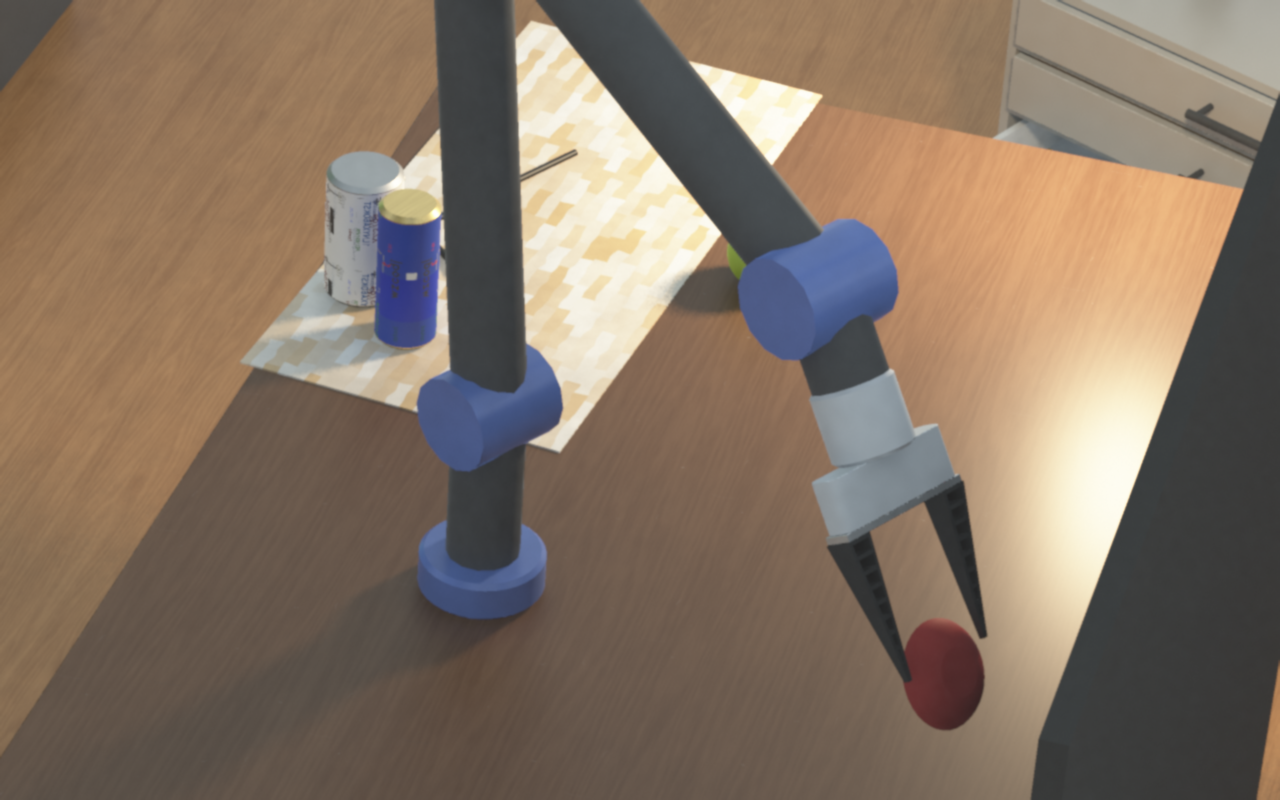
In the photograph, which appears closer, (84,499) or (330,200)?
(330,200)

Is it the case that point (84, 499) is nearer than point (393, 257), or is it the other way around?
point (393, 257)

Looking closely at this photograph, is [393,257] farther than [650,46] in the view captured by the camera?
Yes

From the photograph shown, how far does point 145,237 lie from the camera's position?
5.772 metres

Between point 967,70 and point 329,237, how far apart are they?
80.83 inches

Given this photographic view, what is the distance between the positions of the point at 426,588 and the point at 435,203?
0.393 meters

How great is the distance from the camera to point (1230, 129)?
17.589 ft

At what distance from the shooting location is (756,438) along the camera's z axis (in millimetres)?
4168

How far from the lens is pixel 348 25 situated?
6.191 metres

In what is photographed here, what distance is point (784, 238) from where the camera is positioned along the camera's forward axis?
3522 mm

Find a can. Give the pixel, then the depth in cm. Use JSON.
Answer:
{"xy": [355, 223], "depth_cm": 423.9}

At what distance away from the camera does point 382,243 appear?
418.9cm

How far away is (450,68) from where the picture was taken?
3.710m

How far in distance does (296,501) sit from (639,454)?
293mm

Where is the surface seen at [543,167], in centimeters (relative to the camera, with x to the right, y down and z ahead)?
(-8.7, -20.9, 448.4)

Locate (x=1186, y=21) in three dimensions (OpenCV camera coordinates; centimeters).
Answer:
(59.8, -41.4, 546.1)

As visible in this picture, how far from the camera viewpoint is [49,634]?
202.76 inches

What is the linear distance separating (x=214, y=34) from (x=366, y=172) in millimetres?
1951
